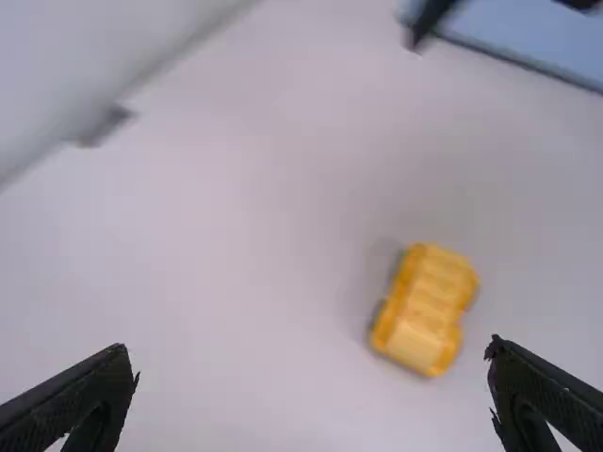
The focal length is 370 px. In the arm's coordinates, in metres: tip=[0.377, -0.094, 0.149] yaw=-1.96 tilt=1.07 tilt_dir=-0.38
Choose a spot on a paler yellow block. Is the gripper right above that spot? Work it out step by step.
Paler yellow block: at (415, 330)
Going straight down, the gripper lands at: (314, 440)
Error right in the picture: about 0.071 m
Error up in the picture: about 0.064 m
Picture right, in the arm's axes = (cos(yaw), sin(yaw)) = (cos(-1.96), sin(-1.96)) = (-0.379, -0.925)
Picture up, in the arm's axes = (-sin(yaw), cos(yaw)) = (0.925, -0.379)
Move = error right * picture right + error up * picture up = 0.071 * (-0.379, -0.925) + 0.064 * (0.925, -0.379) = (0.032, -0.090) m
Target = tip + move = (0.377, -0.094) + (0.032, -0.090) = (0.409, -0.184) m
Distance to move = sqrt(0.032^2 + (-0.090)^2) = 0.096 m
Lined up (within 0.02 m)? 0.096 >= 0.02, so no
